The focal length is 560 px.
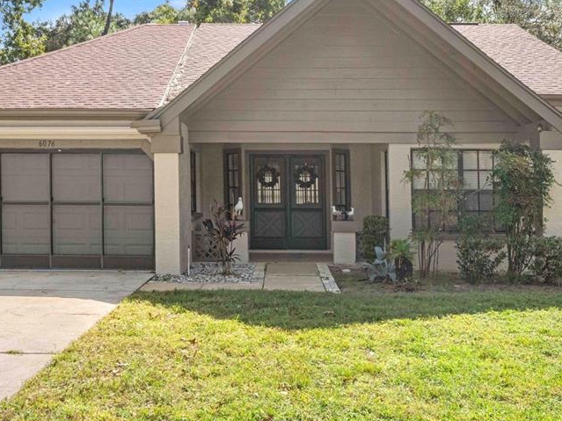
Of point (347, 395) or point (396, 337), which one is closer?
point (347, 395)

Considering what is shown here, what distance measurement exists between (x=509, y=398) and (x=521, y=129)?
695 centimetres

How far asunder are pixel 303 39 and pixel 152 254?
4.75 m

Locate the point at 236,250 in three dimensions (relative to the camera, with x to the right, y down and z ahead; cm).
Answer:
(-93, 81, 1162)

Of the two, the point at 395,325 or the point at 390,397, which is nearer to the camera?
the point at 390,397

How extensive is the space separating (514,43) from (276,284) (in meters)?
9.04

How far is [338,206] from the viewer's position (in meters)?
12.4

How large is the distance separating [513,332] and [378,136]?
489 cm

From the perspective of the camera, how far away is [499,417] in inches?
160

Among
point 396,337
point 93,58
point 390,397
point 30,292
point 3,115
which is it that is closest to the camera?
point 390,397

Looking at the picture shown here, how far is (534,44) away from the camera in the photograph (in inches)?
542

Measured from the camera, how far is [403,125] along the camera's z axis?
1018 cm

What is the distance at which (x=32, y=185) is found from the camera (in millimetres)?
10310

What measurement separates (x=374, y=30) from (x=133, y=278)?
19.7 ft

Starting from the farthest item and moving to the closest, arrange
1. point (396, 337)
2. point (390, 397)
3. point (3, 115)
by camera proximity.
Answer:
1. point (3, 115)
2. point (396, 337)
3. point (390, 397)

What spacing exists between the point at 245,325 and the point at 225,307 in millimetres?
971

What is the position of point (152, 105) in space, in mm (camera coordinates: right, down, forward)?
(-2316, -1886, 9986)

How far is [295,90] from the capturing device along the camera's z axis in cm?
1001

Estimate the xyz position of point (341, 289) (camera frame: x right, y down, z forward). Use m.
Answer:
(0.93, 1.21, 8.79)

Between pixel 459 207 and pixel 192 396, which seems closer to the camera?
pixel 192 396

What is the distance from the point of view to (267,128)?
1004 cm

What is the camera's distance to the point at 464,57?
30.3 ft

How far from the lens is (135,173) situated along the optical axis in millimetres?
10270
